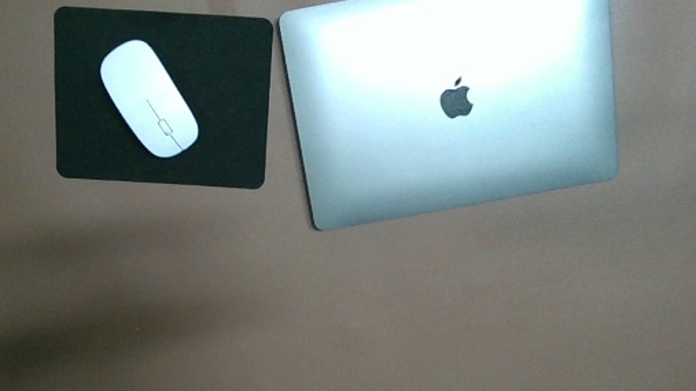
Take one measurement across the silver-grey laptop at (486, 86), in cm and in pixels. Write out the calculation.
Real size ≈ 30.2 cm
Endpoints: (297, 122), (611, 64)
Apparent size = √((611 - 297)² + (122 - 64)²) = 319 px
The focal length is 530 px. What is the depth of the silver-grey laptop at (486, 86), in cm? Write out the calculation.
Depth = focal length · real size / apparent size = 530 · 30.2 / 319 = 50.2 cm
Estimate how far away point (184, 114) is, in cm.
49.6
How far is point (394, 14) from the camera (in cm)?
48.9
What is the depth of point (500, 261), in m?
0.542
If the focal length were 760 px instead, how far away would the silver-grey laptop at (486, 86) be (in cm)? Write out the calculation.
Depth = focal length · real size / apparent size = 760 · 30.2 / 319 = 71.9 cm
